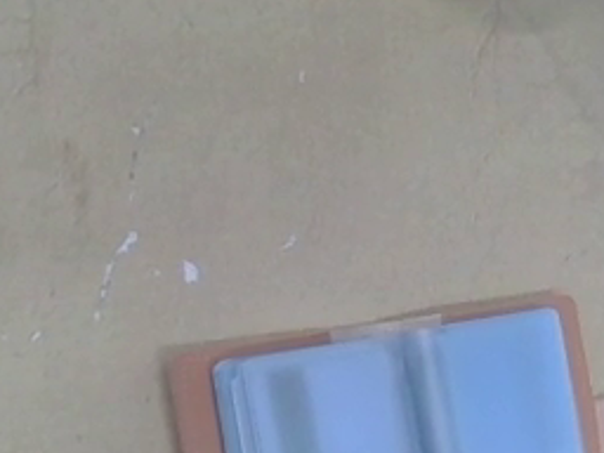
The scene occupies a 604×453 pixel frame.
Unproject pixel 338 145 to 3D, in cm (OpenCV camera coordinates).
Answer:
(1.2, -2.7, 35.9)

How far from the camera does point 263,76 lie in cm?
35.2

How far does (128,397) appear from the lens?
1.012 feet

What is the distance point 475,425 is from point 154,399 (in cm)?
11.2

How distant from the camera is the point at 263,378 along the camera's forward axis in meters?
0.32

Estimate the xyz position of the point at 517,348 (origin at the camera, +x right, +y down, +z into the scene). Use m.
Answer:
(0.076, 0.044, 0.359)

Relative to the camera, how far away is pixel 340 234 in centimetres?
35.1

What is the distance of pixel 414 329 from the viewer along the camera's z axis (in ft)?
1.15

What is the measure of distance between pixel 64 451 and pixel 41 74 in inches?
4.57

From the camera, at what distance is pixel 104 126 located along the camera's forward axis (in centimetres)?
32.5

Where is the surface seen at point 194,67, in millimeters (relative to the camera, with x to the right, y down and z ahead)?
(-36, -51, 342)

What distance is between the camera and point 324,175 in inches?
13.93

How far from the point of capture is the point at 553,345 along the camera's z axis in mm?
366

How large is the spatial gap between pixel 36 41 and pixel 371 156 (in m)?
0.12

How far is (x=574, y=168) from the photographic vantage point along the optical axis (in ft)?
1.31
